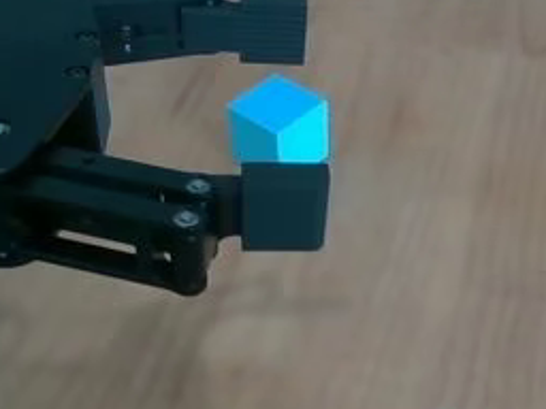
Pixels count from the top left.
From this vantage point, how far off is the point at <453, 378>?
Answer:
Roughly 0.289 m from the viewpoint.
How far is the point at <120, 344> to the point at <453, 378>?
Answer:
I'd say 0.121 m.
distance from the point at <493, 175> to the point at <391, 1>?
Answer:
~0.152 m
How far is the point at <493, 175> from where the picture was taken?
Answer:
The point at <493, 175> sits about 0.367 m away.
